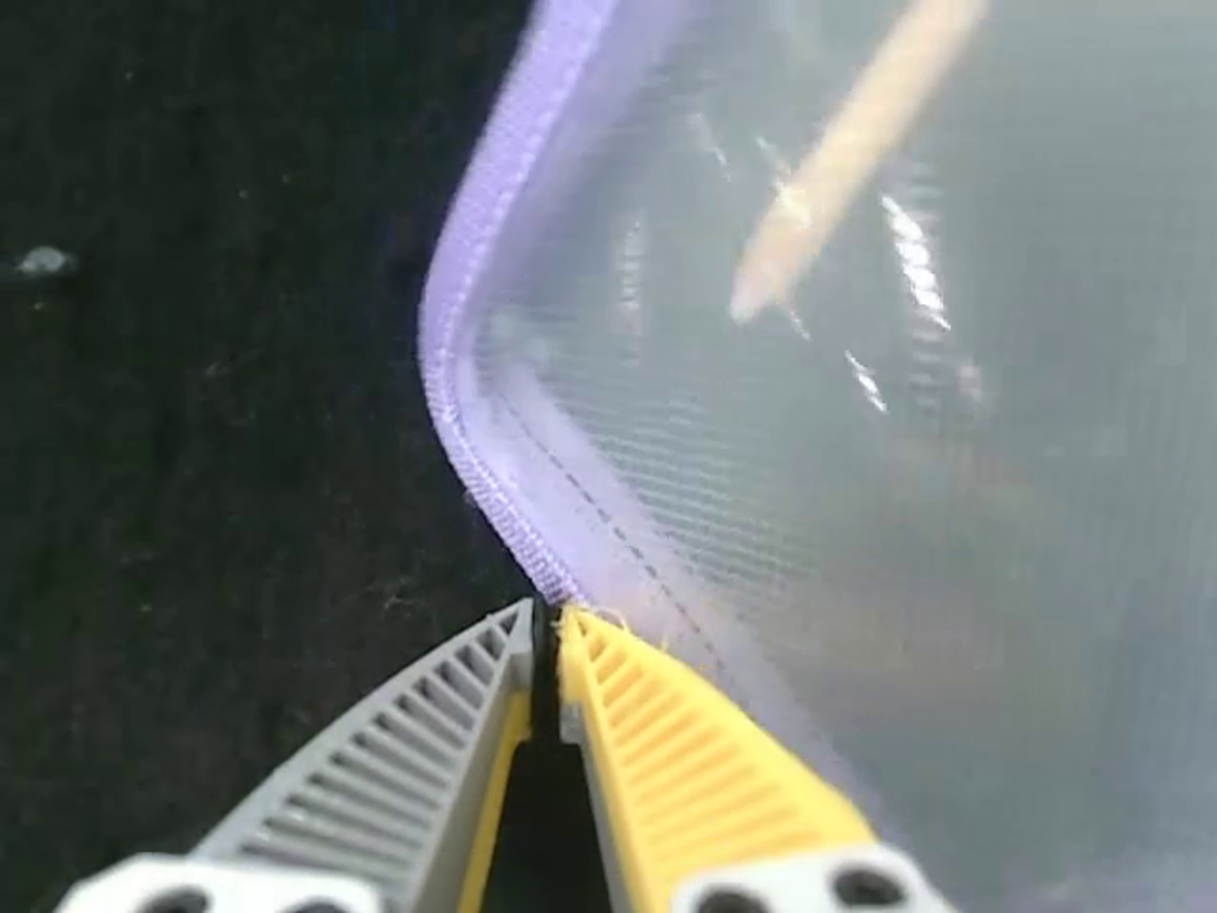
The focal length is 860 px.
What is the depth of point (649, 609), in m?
0.14
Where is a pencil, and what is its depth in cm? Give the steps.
Position in the image: (856, 151)
Edge pixels: (821, 132), (876, 170)
Size in the image = √((876 − 821)² + (170 − 132)²) = 67 px
True size ≈ 1.1 cm
Distance from the camera = focal length × true size / size in the image = 860 × 1.1 / 67 = 14.1 cm
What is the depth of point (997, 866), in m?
0.14
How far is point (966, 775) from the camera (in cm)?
13.7
